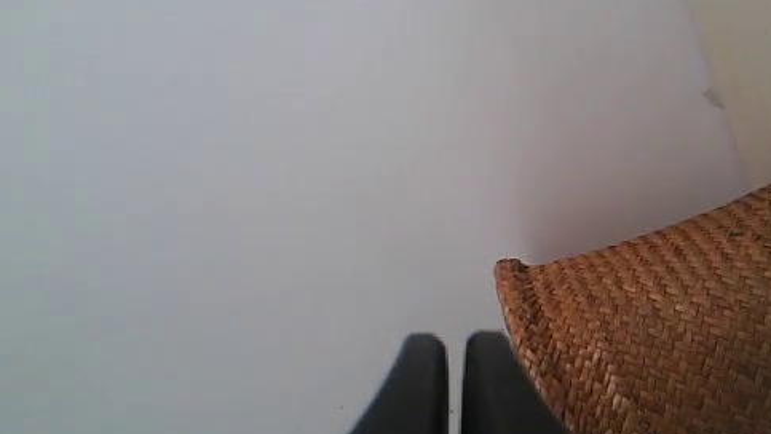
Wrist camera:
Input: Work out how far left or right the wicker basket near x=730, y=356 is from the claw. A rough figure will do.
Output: Right by 7 inches
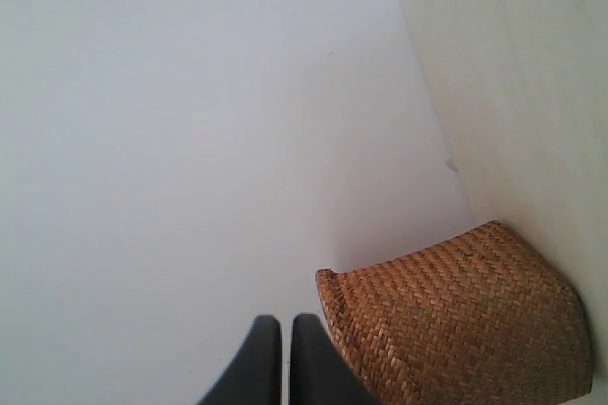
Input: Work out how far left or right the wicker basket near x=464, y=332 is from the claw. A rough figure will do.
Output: Right by 7 inches
